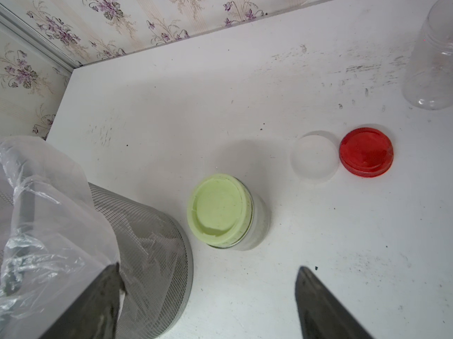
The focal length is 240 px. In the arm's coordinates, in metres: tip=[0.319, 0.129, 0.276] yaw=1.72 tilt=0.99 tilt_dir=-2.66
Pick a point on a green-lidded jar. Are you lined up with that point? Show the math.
Green-lidded jar: at (227, 216)
Going straight down, the gripper lands at: (297, 272)
Error right in the picture ≈ -0.056 m
Error up in the picture ≈ 0.055 m
Picture right, in the arm's axes = (cos(yaw), sin(yaw)) = (cos(1.72), sin(1.72)) = (-0.149, 0.989)
Picture up, in the arm's axes = (-sin(yaw), cos(yaw)) = (-0.989, -0.149)
Move = error right * picture right + error up * picture up = -0.056 * (-0.149, 0.989) + 0.055 * (-0.989, -0.149) = (-0.046, -0.064) m
Target = tip + move = (0.319, 0.129) + (-0.046, -0.064) = (0.273, 0.065) m
Distance to move = sqrt((-0.046)^2 + (-0.064)^2) = 0.079 m
Lined up (within 0.02 m)? 0.079 >= 0.02, so no
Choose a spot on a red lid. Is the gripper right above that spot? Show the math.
Red lid: at (365, 150)
Going straight down, the gripper lands at: (297, 272)
Error right in the picture ≈ 0.110 m
Error up in the picture ≈ 0.139 m
Picture right, in the arm's axes = (cos(yaw), sin(yaw)) = (cos(1.72), sin(1.72)) = (-0.149, 0.989)
Picture up, in the arm's axes = (-sin(yaw), cos(yaw)) = (-0.989, -0.149)
Move = error right * picture right + error up * picture up = 0.110 * (-0.149, 0.989) + 0.139 * (-0.989, -0.149) = (-0.154, 0.088) m
Target = tip + move = (0.319, 0.129) + (-0.154, 0.088) = (0.165, 0.217) m
Distance to move = sqrt((-0.154)^2 + 0.088^2) = 0.177 m
Lined up (within 0.02 m)? 0.177 >= 0.02, so no
